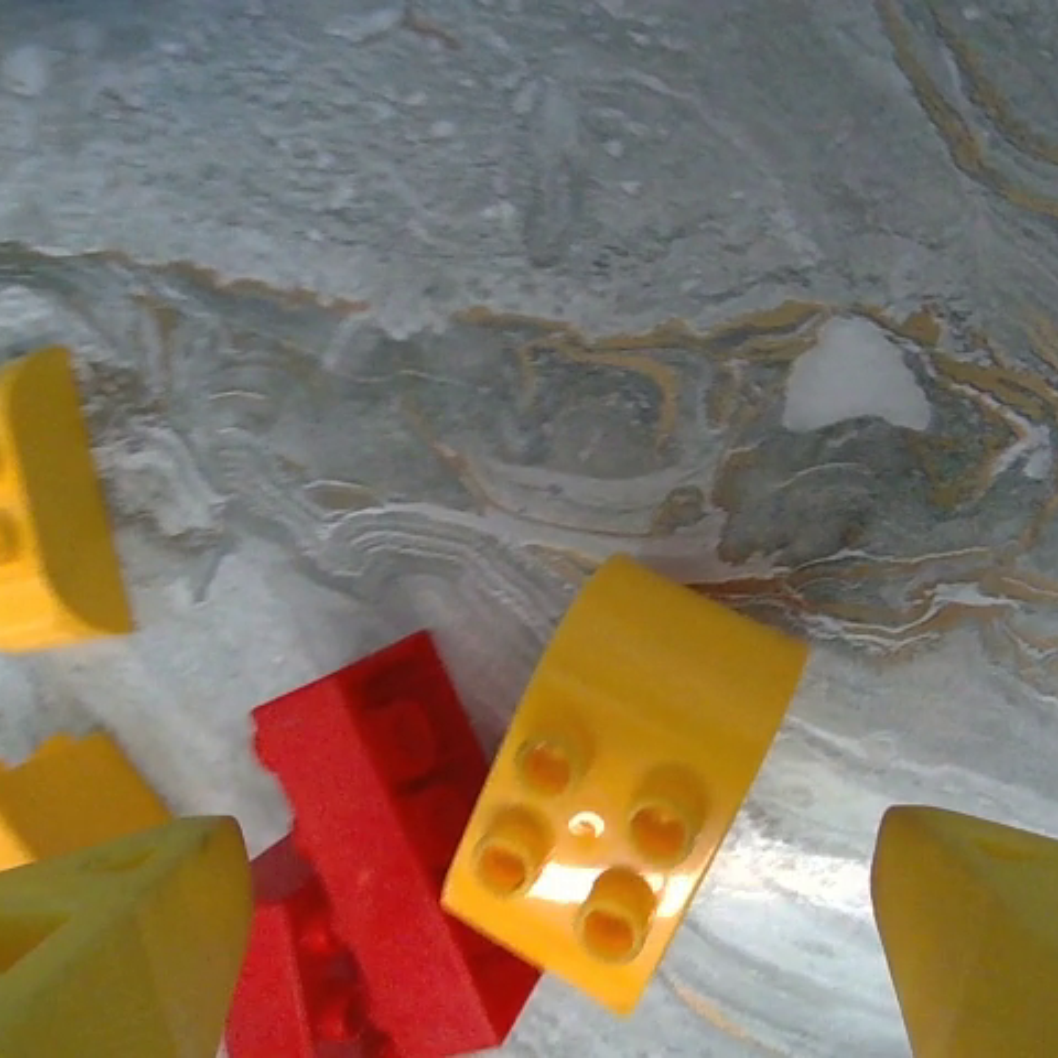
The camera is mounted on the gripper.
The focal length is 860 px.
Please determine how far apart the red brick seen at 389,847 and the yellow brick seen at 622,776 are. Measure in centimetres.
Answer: Looks like 4.4 cm.
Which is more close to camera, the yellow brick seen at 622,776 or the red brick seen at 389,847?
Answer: Pretty sure it's the yellow brick.
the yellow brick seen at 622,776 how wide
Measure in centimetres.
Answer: It's about 3.1 cm across.
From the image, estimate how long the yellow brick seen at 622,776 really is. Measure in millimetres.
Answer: It's about 59 mm long.
